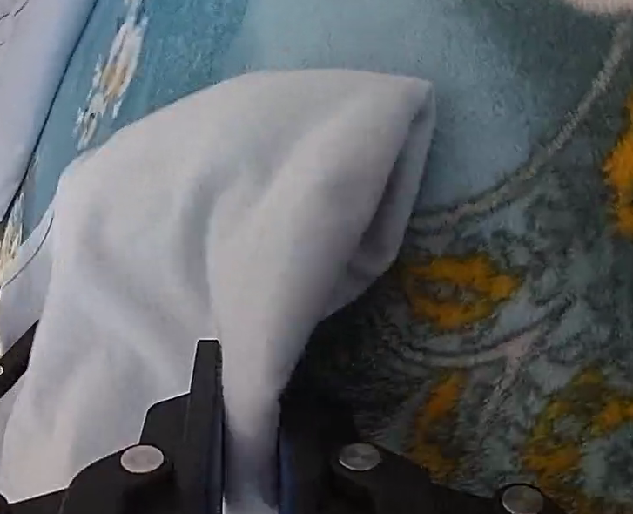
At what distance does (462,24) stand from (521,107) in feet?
0.103

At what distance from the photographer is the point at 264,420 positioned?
10.6cm

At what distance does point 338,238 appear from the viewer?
119 millimetres

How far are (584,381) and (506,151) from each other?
52 millimetres

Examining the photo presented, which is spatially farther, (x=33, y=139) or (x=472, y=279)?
(x=33, y=139)

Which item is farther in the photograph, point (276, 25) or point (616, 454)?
point (276, 25)

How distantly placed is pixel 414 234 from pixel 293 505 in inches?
2.93

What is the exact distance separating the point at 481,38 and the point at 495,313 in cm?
6.6

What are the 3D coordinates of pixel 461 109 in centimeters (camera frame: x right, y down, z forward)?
(3.6, -3.5, 12.4)

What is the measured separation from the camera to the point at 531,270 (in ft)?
0.341

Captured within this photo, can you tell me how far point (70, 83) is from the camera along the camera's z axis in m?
0.545

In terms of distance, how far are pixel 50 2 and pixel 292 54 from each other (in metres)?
0.527

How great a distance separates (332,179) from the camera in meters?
0.120

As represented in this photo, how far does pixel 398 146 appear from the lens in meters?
0.124

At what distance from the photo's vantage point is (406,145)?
126 mm

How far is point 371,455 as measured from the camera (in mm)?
84

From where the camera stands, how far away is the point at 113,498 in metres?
0.069

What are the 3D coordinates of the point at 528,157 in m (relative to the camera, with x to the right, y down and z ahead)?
(0.046, -0.020, 0.108)

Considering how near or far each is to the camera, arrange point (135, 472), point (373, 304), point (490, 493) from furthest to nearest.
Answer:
point (373, 304) > point (490, 493) > point (135, 472)

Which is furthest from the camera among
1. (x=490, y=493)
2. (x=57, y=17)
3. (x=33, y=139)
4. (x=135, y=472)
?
(x=33, y=139)

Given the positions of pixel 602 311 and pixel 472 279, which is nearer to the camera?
pixel 602 311

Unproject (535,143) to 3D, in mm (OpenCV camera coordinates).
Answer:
(47, -23, 106)
